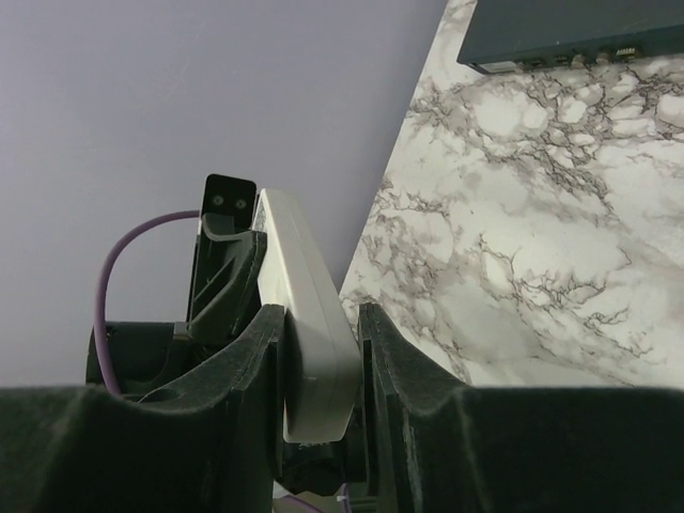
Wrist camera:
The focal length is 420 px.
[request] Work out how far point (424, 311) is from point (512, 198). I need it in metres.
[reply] 0.168
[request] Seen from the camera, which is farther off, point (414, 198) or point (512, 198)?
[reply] point (414, 198)
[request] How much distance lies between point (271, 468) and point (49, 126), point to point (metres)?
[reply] 0.586
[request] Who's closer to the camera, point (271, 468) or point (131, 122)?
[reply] point (271, 468)
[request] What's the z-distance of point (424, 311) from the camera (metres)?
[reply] 0.510
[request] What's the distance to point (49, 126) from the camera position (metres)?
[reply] 0.515
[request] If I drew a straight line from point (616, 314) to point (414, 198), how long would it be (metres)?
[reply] 0.309
